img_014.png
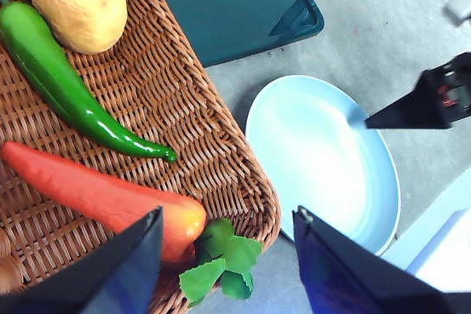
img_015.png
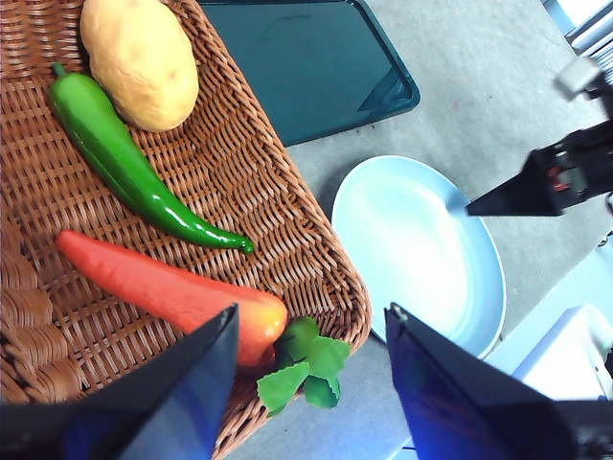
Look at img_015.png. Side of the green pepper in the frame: left.
